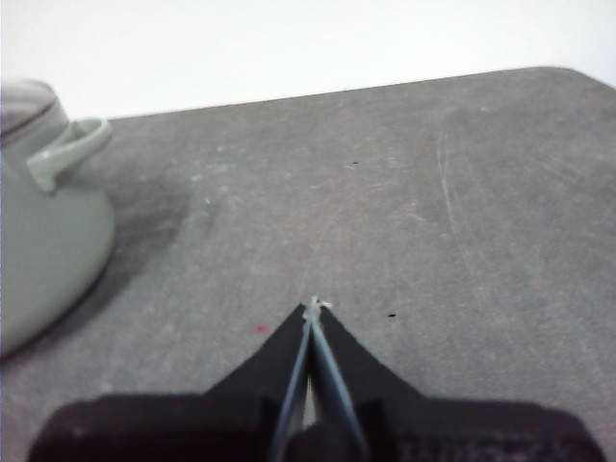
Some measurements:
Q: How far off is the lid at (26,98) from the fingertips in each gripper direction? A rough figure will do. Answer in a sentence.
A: To touch the lid at (26,98), the robot must shift its gripper 0.22 m to the left, 0.05 m up and 0.24 m forward.
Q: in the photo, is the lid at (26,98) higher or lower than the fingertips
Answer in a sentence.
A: The lid at (26,98) is higher in the photo.
